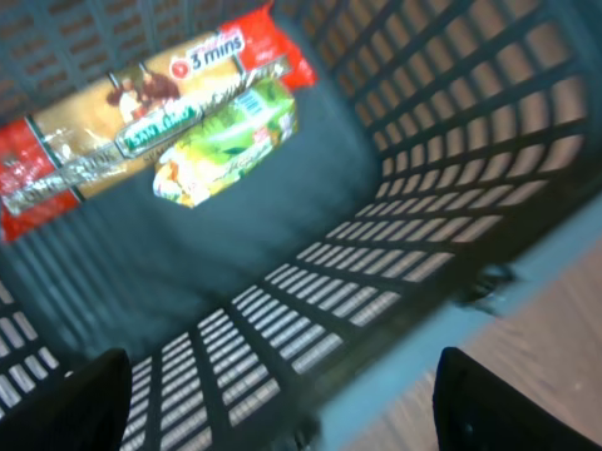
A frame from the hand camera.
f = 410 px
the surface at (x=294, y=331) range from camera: 22 cm
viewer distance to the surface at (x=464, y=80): 29 cm
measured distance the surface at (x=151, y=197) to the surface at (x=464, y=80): 28 cm
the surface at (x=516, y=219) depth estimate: 20 cm
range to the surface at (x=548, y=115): 25 cm
